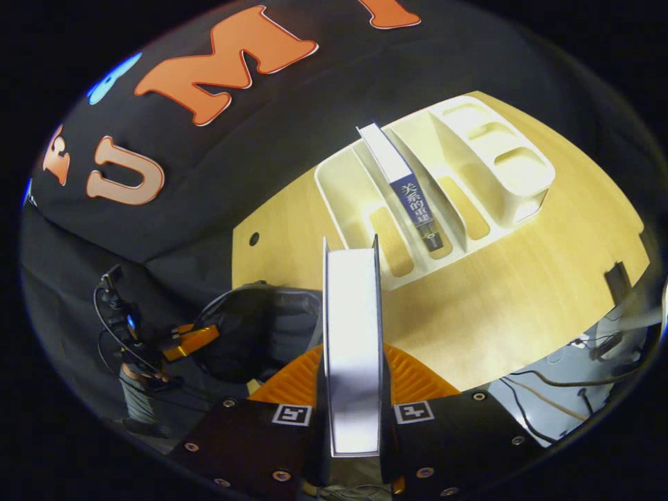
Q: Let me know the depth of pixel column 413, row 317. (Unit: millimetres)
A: 370 mm
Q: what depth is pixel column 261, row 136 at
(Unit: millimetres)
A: 543 mm
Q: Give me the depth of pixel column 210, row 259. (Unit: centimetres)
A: 98.6 cm
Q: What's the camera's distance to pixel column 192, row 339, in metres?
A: 0.310 m
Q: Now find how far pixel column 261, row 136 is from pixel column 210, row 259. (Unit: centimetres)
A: 73.2 cm
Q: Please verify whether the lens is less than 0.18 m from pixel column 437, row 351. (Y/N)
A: N
